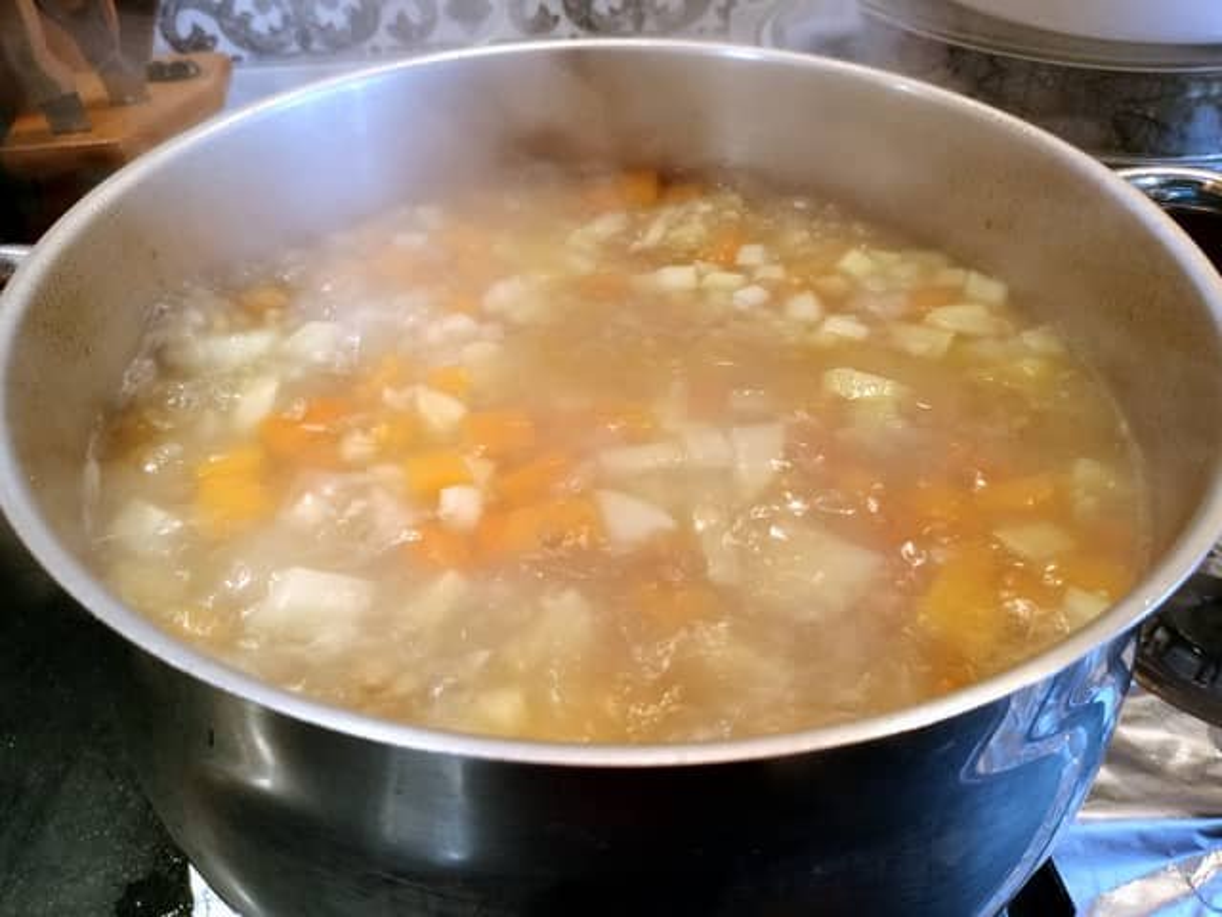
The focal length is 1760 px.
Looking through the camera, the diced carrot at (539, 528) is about 0.42 meters away.
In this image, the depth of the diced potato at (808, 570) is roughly 0.41 meters.
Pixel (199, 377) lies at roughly 0.47 meters from the camera.
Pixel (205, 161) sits 0.48 meters from the camera.
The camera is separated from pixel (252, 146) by 0.49 meters.
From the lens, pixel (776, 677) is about 0.38 meters away.
